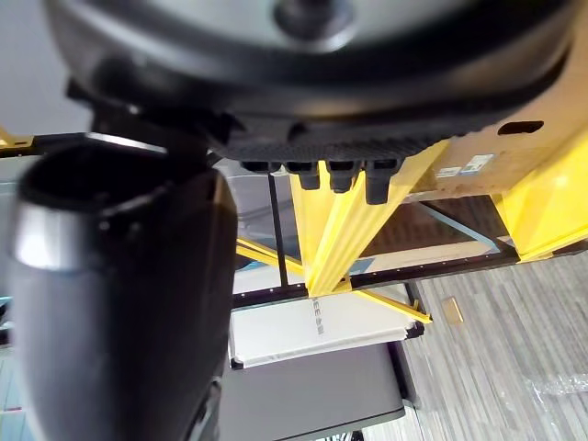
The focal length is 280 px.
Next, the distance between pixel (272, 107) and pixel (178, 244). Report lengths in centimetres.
That's roughly 2.8 cm.
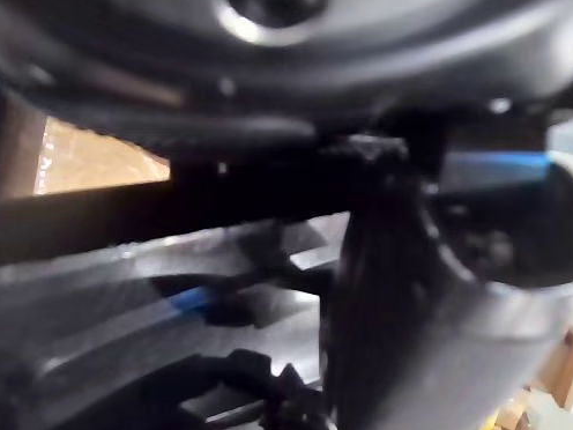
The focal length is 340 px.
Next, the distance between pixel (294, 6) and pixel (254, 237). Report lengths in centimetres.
That's roughly 5.4 cm.
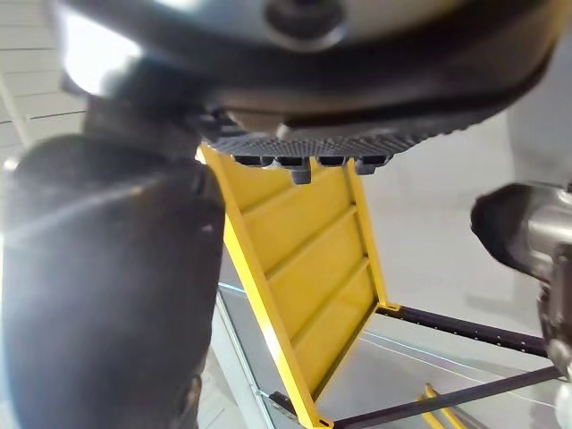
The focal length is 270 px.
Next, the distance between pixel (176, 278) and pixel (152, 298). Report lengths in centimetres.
That's roughly 0.5 cm.
